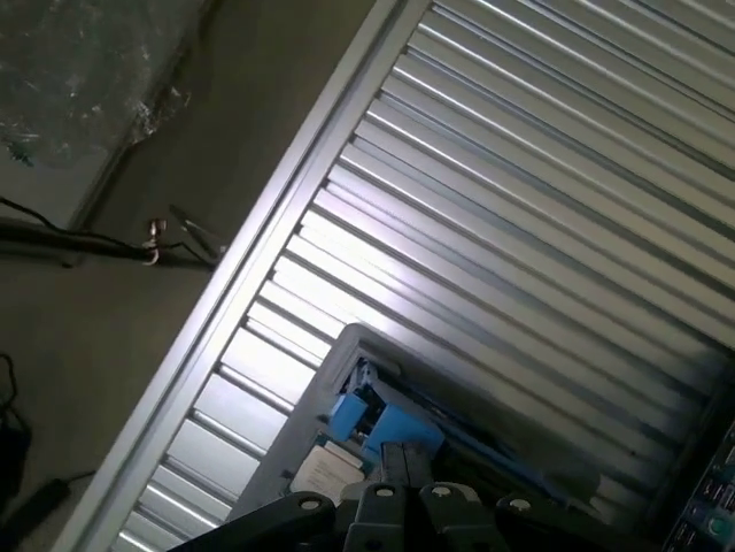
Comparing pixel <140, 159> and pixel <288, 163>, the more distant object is pixel <140, 159>.
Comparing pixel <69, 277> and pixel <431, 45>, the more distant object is pixel <69, 277>.
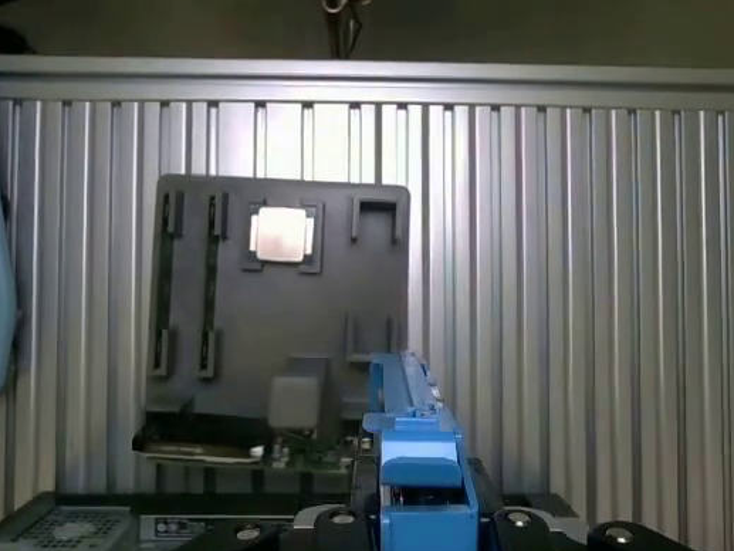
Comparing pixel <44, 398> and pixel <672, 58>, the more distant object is pixel <672, 58>.
